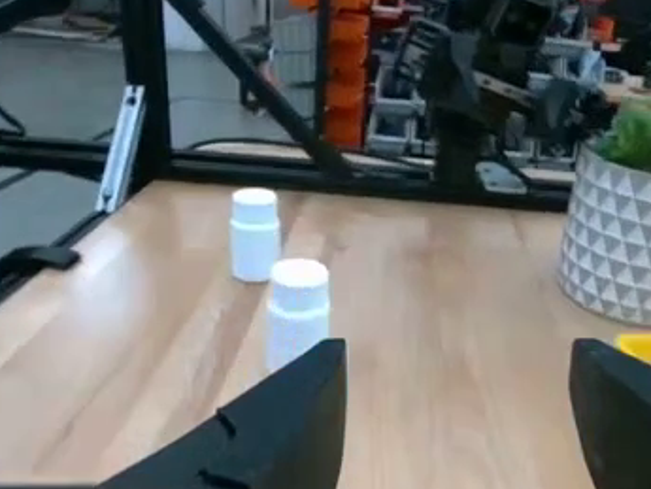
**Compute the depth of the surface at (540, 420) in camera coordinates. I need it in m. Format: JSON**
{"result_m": 0.36}

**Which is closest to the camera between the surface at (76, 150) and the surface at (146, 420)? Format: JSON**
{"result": "surface at (146, 420)"}

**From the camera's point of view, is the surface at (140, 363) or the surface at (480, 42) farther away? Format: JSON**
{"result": "surface at (480, 42)"}

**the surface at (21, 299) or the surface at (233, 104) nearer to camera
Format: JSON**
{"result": "surface at (21, 299)"}

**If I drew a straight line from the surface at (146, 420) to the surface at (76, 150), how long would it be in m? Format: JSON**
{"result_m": 0.51}

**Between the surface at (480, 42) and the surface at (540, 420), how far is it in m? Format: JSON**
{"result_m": 0.33}

